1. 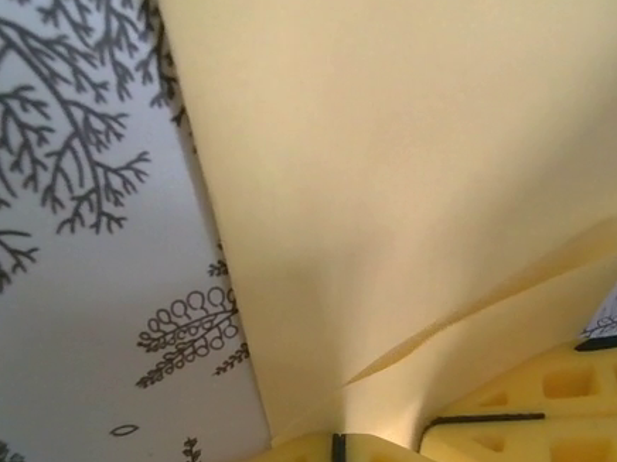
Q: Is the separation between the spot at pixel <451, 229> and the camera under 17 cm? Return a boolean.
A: True
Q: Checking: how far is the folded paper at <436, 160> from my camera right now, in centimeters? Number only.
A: 8.2
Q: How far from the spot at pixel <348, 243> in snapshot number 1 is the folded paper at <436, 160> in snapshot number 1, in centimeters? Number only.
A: 1.9
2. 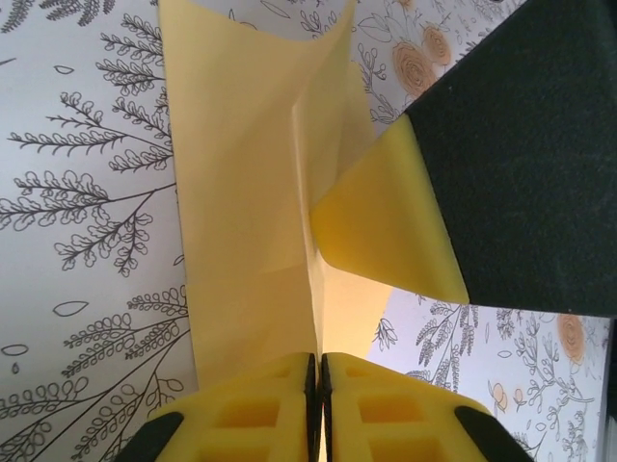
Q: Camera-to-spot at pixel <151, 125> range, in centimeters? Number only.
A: 11.3
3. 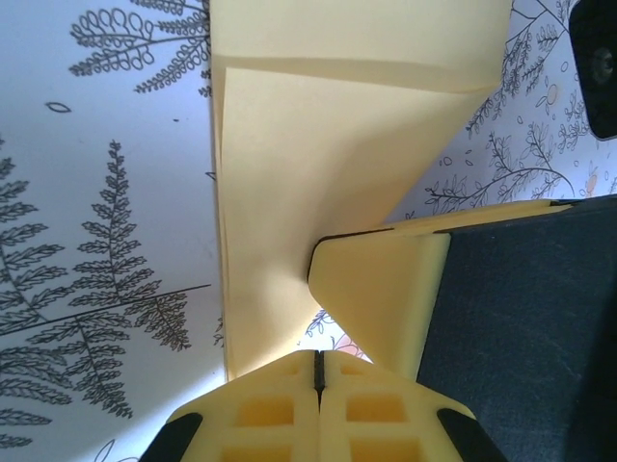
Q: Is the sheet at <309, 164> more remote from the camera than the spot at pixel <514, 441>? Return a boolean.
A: True
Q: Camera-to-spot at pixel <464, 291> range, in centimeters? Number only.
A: 7.4
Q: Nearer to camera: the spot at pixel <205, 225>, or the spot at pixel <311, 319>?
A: spot at pixel <205, 225>
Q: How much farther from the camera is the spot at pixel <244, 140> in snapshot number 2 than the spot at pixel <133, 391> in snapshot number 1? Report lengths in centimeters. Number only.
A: 6.2
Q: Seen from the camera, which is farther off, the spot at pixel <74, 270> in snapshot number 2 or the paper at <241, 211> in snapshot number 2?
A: paper at <241, 211> in snapshot number 2
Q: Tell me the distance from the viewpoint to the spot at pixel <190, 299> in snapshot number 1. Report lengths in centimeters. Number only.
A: 6.7
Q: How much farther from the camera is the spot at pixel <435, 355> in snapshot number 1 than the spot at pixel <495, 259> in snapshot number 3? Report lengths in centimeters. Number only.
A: 2.4
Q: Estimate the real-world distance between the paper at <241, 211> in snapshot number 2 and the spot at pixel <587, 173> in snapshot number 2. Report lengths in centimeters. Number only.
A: 9.3
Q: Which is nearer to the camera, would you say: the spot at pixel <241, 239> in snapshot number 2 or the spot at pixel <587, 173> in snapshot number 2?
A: spot at pixel <587, 173> in snapshot number 2
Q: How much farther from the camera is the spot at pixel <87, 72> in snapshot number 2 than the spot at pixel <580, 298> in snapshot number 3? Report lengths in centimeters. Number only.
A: 3.5
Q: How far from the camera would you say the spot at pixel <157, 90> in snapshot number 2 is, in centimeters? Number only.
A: 11.6
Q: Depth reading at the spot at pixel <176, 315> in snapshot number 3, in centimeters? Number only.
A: 8.7
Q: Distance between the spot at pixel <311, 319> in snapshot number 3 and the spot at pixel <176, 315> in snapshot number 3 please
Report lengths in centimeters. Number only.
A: 4.1
